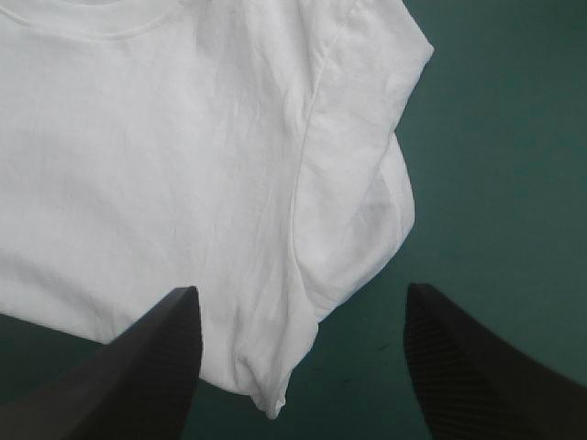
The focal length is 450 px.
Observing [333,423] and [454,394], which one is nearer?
[454,394]

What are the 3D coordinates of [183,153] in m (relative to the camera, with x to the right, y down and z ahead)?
(-0.071, -0.030, 0.297)

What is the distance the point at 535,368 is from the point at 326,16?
0.26 m

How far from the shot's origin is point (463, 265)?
28.5 cm

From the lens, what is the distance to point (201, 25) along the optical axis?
30.1cm

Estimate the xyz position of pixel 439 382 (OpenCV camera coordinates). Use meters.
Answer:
(0.031, 0.039, 0.097)

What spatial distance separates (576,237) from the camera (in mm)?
280

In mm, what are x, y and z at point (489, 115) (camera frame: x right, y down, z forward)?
(123, -52, 287)

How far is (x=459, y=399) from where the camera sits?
87mm

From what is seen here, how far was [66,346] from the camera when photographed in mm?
300

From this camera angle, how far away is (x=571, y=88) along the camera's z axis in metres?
0.28

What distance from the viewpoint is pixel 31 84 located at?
306mm

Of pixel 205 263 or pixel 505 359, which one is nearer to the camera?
pixel 505 359

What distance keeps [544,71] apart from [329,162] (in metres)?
0.14

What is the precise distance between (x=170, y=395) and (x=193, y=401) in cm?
21.7

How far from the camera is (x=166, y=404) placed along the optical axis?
0.10 m

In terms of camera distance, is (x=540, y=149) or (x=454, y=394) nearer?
(x=454, y=394)

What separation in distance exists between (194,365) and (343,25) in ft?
0.80

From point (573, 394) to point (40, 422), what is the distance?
0.257 ft

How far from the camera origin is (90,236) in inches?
11.74

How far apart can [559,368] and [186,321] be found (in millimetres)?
264
